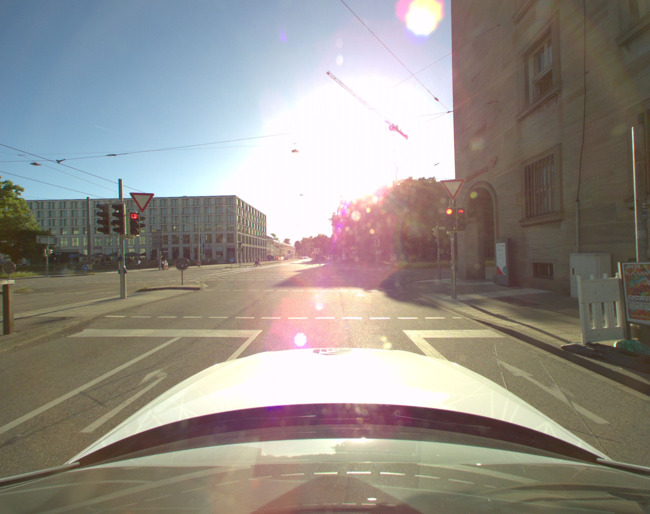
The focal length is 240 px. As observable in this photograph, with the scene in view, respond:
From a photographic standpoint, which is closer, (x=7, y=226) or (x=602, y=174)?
(x=602, y=174)

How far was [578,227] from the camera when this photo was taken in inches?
288

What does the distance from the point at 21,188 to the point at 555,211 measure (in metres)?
70.5

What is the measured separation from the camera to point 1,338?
440cm

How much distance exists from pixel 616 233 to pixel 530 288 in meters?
3.11

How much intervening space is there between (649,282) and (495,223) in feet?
27.5

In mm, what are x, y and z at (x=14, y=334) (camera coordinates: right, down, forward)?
(-6208, 1538, 4794)

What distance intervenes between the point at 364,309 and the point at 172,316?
5.25 metres

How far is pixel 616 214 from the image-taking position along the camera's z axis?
6.34 metres

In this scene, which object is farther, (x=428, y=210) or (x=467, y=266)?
(x=428, y=210)

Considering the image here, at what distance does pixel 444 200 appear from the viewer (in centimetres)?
4215

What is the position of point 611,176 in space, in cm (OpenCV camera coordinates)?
(744, -206, 643)

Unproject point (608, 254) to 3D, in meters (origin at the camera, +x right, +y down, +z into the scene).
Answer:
(7.48, -0.04, 6.52)

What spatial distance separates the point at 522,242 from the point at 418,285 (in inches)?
181

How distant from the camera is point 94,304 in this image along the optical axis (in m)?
8.09

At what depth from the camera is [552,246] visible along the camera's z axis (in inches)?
324

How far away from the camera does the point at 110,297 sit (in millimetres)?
9568

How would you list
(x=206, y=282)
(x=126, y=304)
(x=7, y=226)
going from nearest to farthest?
(x=126, y=304) < (x=206, y=282) < (x=7, y=226)

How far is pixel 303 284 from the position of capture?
13.7 m

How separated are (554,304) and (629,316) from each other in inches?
133

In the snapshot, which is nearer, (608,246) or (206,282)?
(608,246)

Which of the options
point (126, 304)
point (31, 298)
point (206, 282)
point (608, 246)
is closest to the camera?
point (608, 246)

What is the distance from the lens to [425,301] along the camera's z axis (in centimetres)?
843
